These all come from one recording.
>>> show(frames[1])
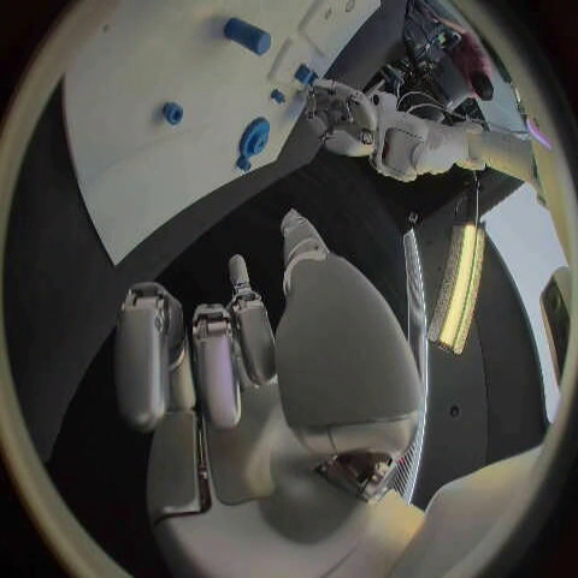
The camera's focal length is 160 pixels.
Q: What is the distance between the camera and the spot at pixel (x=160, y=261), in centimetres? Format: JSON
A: {"answer_cm": 24.3}
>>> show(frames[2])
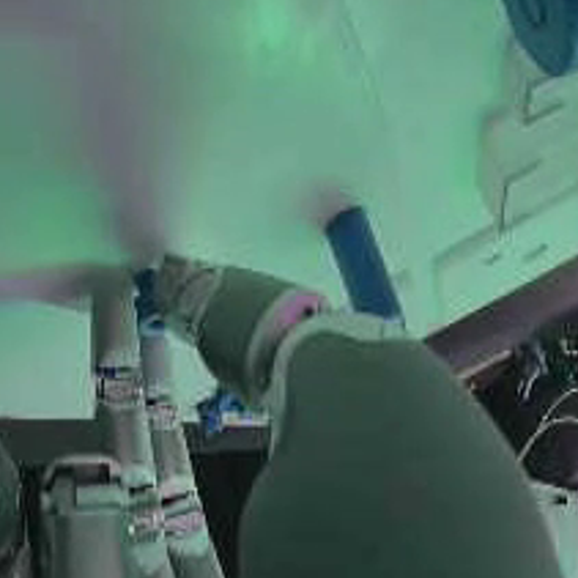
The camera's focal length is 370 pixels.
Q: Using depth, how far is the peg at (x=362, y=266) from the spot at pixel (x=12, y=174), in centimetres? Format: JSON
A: {"answer_cm": 10.7}
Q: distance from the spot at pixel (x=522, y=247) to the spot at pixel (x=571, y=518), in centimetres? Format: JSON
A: {"answer_cm": 29.4}
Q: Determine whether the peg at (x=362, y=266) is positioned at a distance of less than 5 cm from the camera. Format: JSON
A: {"answer": false}
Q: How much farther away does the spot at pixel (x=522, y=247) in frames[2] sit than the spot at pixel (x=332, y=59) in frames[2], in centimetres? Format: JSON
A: {"answer_cm": 14.4}
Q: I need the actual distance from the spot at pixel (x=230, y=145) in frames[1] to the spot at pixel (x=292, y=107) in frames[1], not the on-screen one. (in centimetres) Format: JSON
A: {"answer_cm": 15.6}
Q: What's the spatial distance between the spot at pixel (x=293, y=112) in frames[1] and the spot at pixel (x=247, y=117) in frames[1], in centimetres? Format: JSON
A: {"answer_cm": 14.8}
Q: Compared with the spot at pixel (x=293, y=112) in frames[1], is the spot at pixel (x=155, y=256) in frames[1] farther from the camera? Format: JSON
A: {"answer": false}
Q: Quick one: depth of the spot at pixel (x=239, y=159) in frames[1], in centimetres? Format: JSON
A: {"answer_cm": 24.3}
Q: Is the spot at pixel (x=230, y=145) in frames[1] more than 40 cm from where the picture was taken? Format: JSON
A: {"answer": false}
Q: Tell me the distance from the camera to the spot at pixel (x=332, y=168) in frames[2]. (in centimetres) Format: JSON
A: {"answer_cm": 13.0}
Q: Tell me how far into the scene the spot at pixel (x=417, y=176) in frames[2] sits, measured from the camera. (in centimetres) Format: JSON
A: {"answer_cm": 15.2}
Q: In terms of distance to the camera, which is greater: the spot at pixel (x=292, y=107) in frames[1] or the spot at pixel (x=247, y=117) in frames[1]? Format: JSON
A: {"answer": "spot at pixel (x=292, y=107) in frames[1]"}
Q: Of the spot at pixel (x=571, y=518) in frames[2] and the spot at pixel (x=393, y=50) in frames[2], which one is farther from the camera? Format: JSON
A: {"answer": "spot at pixel (x=571, y=518) in frames[2]"}
